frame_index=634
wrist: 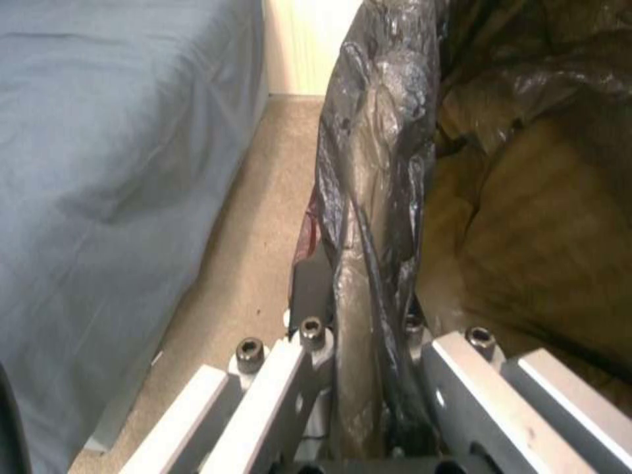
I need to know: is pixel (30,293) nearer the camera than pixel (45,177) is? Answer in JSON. {"estimate": true}
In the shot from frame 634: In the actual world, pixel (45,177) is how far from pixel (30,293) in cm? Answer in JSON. {"estimate_cm": 10.2}
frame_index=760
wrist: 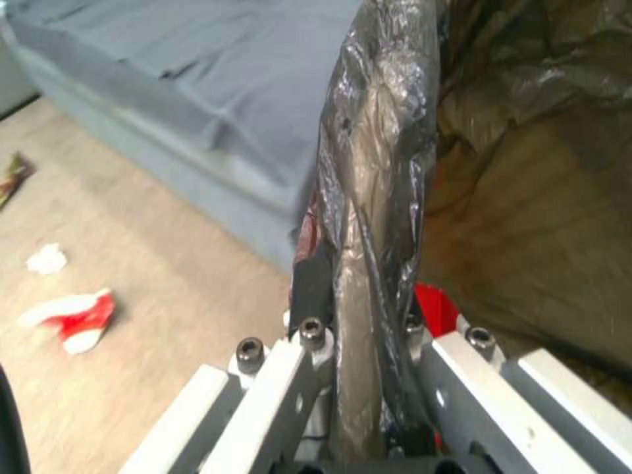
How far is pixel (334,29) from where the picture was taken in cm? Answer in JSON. {"estimate_cm": 52.9}
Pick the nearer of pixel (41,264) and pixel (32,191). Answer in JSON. {"estimate": "pixel (41,264)"}
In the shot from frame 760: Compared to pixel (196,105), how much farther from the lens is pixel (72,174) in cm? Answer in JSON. {"estimate_cm": 51.4}
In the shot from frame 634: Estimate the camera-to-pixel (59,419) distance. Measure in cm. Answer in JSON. {"estimate_cm": 32.1}
